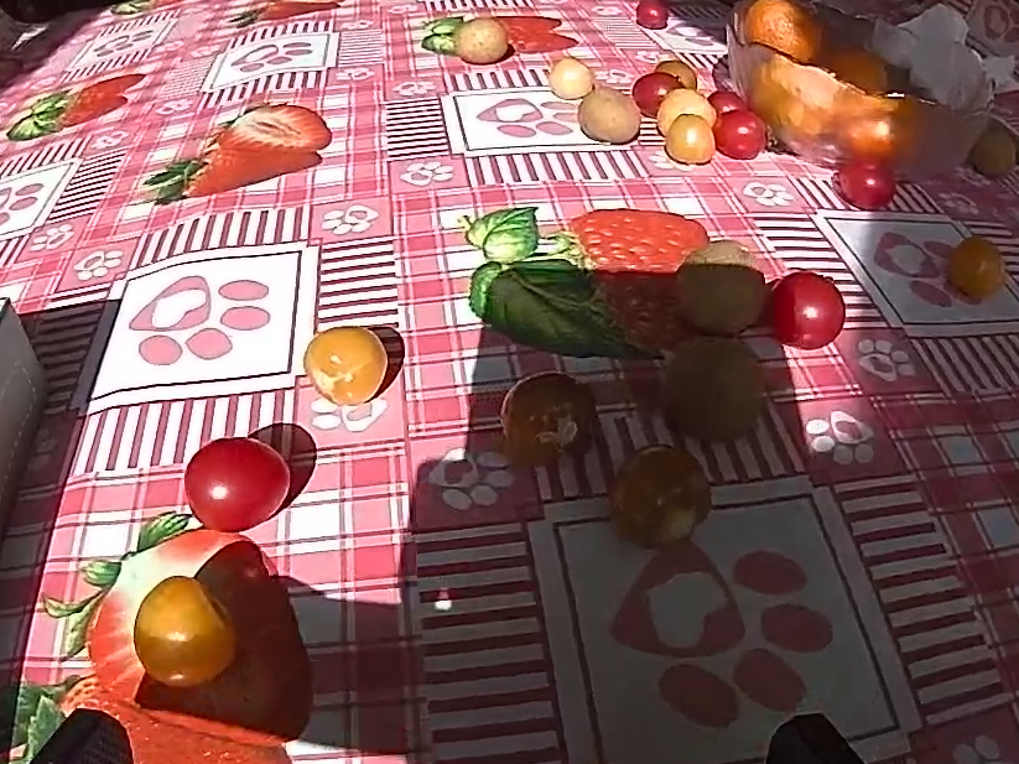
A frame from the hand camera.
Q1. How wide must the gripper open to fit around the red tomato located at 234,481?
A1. Somewhere near 2.4 cm.

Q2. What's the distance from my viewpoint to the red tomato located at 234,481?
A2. It's roughly 16.3 cm from the lens.

